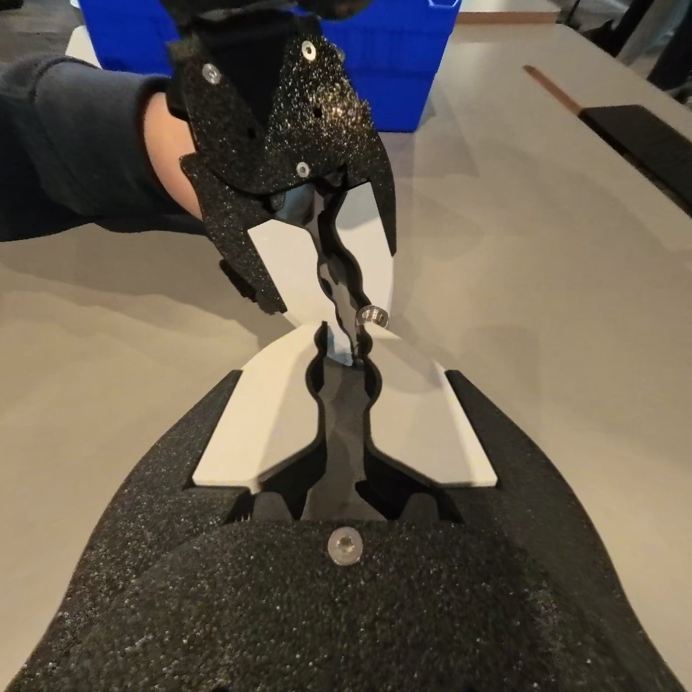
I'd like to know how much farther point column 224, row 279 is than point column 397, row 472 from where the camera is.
Around 140 mm.
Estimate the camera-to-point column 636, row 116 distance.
Around 366 mm.
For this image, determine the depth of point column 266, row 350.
Around 104 mm.
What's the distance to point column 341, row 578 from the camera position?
Around 45 mm.
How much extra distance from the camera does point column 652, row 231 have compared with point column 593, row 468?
Around 101 mm.
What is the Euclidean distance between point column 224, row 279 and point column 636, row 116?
Around 538 mm.
